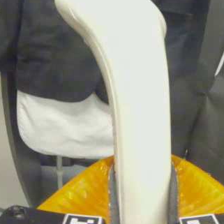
> how far away is the surface at 202,76 from the camera in this shot
Answer in cm. Return JSON.
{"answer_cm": 96.8}
> Between the white garment near 57,128 and the cream-white garment steamer near 131,93, how far is it? Answer in cm. Return JSON.
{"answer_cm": 40.1}
> closer one? the white garment near 57,128 / the cream-white garment steamer near 131,93
Return JSON.
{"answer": "cream-white garment steamer"}
> Taking the surface at 28,98 as the reference, how far behind it is the surface at 212,71 in depth? Answer in cm. Return JSON.
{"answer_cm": 51.3}
> I'd like the distance from the camera to the surface at 216,95. Answer in cm. Return JSON.
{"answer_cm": 102.4}
> When you look at this picture and think about how far things are from the camera, which would you say is nearer, the surface at 129,102 or the surface at 168,1? Return JSON.
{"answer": "surface at 129,102"}
